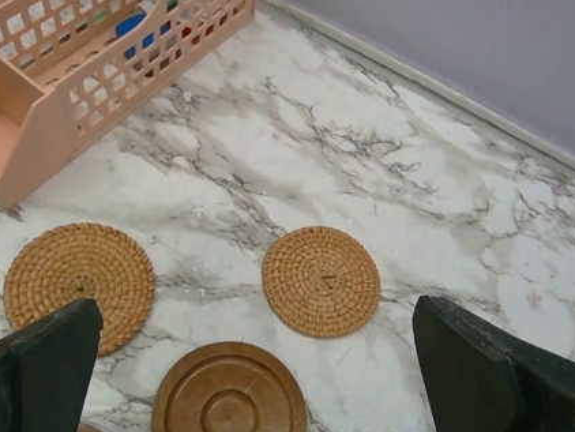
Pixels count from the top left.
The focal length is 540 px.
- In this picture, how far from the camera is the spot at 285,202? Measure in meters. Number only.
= 0.473
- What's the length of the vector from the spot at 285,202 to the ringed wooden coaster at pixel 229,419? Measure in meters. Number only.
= 0.189
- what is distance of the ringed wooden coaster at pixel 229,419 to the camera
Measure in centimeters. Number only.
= 37.3
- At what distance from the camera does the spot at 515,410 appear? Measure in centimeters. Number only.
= 8.7
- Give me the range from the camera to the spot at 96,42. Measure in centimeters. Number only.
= 50.2
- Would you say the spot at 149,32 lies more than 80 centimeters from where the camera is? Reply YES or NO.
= NO
